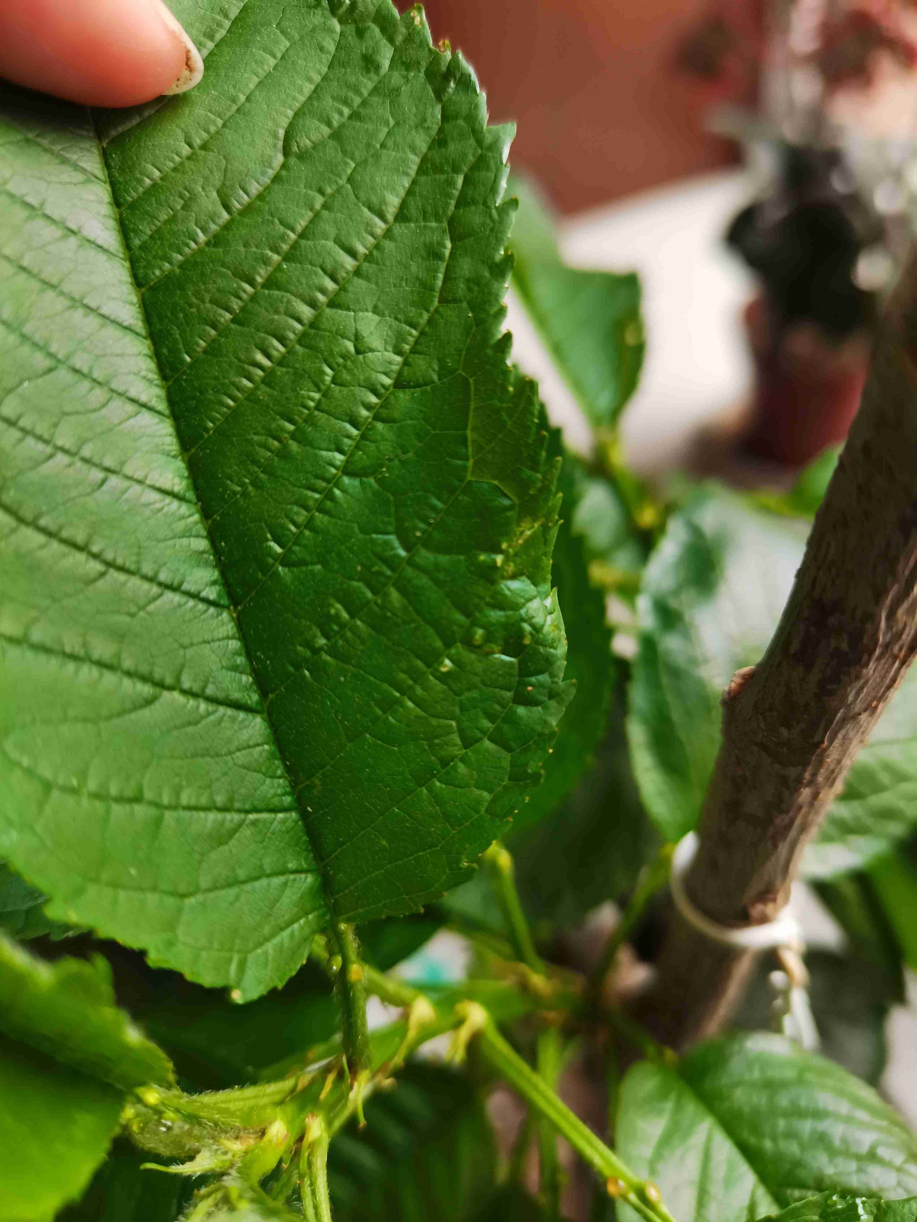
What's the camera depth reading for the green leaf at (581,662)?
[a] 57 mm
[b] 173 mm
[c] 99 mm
[b] 173 mm
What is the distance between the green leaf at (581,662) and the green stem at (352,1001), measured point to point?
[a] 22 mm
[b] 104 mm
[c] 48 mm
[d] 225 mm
[c] 48 mm
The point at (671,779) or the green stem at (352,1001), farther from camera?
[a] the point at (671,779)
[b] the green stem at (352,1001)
[a] the point at (671,779)
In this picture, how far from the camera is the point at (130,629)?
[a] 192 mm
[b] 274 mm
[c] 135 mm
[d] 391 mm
[c] 135 mm
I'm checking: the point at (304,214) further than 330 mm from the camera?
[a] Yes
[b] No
[b] No
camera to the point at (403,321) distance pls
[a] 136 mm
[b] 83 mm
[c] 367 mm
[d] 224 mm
[a] 136 mm
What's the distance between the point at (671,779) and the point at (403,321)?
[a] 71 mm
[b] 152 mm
[a] 71 mm
